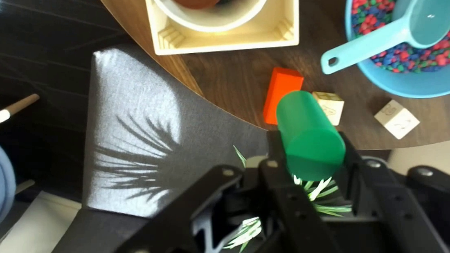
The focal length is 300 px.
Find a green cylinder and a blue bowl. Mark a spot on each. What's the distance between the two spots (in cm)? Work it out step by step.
Green cylinder: pixel (314, 146), depth ≈ 13.8 cm
Blue bowl: pixel (426, 84), depth ≈ 31.0 cm
Difference in the image plane ≈ 16.1 cm
Depth difference = 31.0 − 13.8 = 17.2 cm
Total distance = √(difference in the image plane² + depth difference²) = √(16.1² + 17.2²) = 23.6 cm
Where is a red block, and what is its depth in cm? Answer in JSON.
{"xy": [286, 79], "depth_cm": 32.1}
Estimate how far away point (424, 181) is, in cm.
11.5
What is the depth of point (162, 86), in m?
1.02
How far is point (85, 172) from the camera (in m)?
1.17
